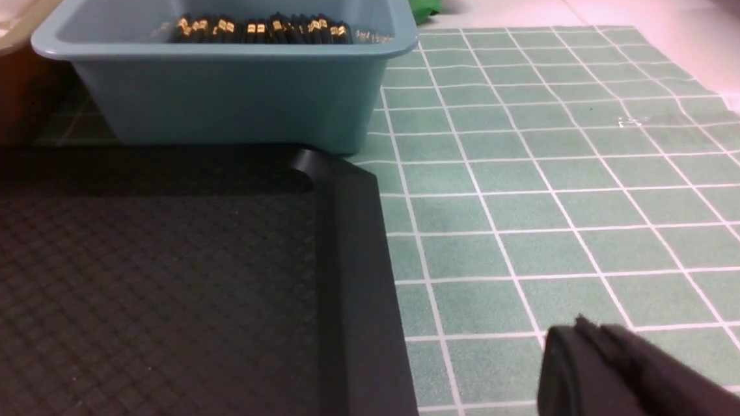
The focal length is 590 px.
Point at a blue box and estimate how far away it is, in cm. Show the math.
Location: (235, 94)
Endpoints: (71, 63), (386, 63)
Apparent size = 386 - 71 = 315 px
True size ≈ 18.4 cm
Distance from the camera = focal length · true size / apparent size = 590 · 18.4 / 315 = 34.5 cm
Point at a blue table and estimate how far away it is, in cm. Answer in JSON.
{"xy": [560, 185], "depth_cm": 41.1}
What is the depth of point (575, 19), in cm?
67.9
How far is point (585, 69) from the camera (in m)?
0.569
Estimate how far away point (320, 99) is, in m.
0.382
